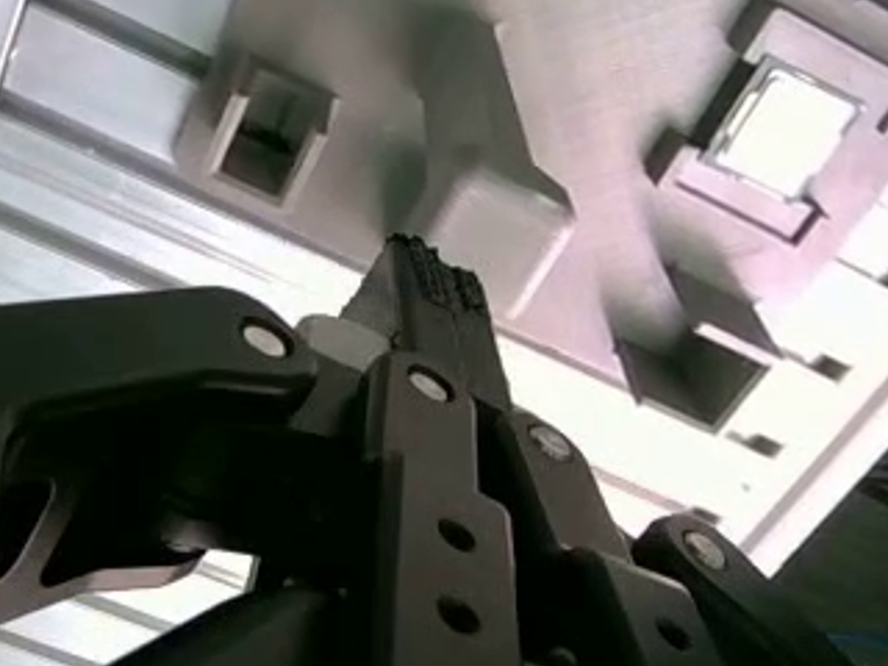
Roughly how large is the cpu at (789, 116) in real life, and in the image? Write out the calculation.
Physical size ≈ 3.5 cm
Edge pixels: (752, 182), (811, 78)
Apparent size = √((811 − 752)² + (182 − 78)²) = 120 px
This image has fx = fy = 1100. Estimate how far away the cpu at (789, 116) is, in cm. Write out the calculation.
Distance = focal length × physical size ÷ apparent size = 1100 × 3.5 ÷ 120 = 32.1 cm
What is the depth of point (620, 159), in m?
0.36
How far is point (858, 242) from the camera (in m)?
0.38
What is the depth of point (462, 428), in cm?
11.7
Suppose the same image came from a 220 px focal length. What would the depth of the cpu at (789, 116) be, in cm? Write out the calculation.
Distance = focal length × physical size ÷ apparent size = 220 × 3.5 ÷ 120 = 6.4 cm
